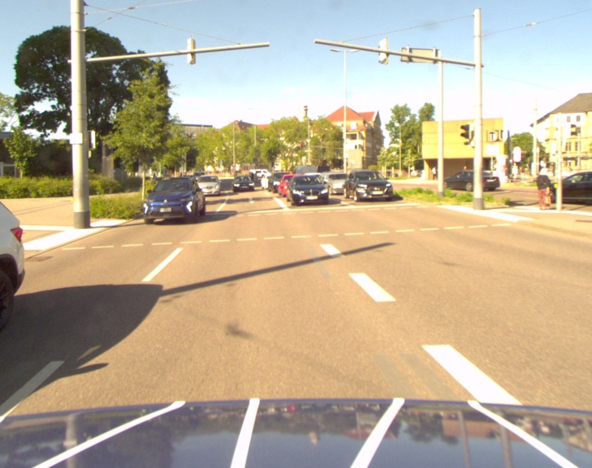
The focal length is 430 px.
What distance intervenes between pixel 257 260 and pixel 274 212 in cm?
972

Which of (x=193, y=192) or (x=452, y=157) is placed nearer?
(x=193, y=192)

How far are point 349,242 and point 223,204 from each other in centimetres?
1394

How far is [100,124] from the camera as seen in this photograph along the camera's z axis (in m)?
53.6

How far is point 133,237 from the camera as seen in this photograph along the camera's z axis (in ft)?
40.2

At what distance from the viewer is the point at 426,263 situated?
8.14 m

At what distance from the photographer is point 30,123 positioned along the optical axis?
5280 cm

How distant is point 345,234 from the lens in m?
12.0

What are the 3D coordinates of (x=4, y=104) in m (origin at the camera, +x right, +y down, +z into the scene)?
(-52.34, -23.06, 69.37)

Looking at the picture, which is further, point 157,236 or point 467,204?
point 467,204

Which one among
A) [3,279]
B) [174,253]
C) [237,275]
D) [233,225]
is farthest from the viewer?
[233,225]

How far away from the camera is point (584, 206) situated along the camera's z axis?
19.3 meters

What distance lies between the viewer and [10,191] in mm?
26310

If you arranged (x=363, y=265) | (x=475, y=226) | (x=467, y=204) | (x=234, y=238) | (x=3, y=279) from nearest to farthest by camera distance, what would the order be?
(x=3, y=279), (x=363, y=265), (x=234, y=238), (x=475, y=226), (x=467, y=204)

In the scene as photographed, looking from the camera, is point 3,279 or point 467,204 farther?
point 467,204

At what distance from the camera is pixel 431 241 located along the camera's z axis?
414 inches

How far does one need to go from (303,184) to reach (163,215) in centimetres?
1075

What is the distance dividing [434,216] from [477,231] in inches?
143

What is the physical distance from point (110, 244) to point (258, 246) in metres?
4.05

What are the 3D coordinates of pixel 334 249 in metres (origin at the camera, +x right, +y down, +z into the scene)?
(0.80, 0.31, 9.88)

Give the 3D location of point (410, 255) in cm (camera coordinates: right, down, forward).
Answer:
(228, 39, 912)

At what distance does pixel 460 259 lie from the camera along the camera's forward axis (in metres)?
8.43

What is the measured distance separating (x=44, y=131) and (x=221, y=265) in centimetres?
5156
